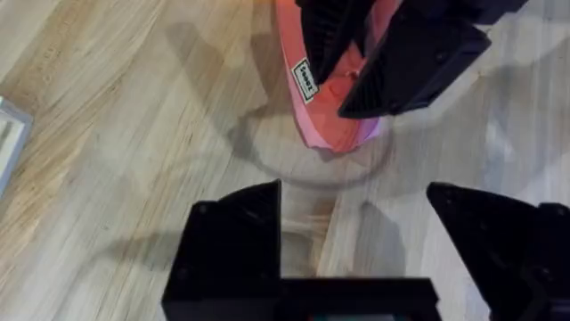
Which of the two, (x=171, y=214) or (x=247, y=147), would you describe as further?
(x=247, y=147)

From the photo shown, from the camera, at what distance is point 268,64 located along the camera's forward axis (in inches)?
13.11

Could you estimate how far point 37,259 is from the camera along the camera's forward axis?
25.4 centimetres

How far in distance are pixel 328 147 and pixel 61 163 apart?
0.760 ft

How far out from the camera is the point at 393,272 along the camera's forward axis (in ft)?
0.954

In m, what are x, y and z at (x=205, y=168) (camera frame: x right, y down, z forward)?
(-0.070, 0.004, 0.293)

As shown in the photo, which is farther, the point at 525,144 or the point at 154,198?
the point at 525,144

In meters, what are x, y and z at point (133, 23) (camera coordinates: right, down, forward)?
(-0.150, -0.140, 0.325)

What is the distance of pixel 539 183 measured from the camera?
33.9 centimetres

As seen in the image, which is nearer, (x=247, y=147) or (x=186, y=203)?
(x=186, y=203)

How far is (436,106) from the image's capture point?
348 millimetres

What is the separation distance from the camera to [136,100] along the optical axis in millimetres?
302

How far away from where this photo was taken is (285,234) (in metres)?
0.286

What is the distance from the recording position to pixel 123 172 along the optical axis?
282mm

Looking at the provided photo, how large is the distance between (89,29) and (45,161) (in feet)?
0.445

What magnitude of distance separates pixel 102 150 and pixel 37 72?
98 millimetres

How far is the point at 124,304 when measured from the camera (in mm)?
254

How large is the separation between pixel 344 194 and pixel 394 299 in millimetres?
205

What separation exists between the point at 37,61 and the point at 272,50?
0.221 meters

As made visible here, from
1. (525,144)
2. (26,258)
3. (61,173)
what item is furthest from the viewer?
(525,144)

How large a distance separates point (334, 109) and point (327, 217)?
0.098 m

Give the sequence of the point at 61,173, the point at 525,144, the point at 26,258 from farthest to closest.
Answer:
1. the point at 525,144
2. the point at 61,173
3. the point at 26,258

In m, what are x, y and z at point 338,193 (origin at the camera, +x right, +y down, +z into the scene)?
(0.053, 0.028, 0.304)
